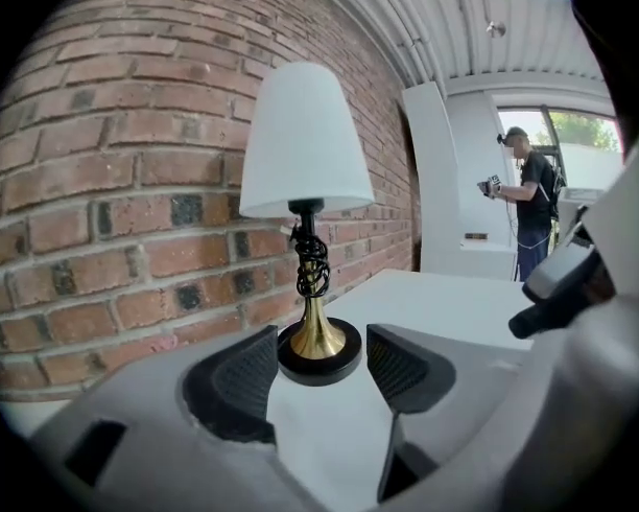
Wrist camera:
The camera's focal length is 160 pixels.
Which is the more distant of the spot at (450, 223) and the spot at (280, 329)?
The spot at (450, 223)
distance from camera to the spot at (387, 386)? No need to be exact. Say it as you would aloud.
Six centimetres
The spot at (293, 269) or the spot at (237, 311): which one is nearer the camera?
The spot at (237, 311)
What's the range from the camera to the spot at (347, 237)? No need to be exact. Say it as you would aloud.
Forty-three centimetres
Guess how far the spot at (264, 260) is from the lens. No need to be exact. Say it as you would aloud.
Twenty-six centimetres
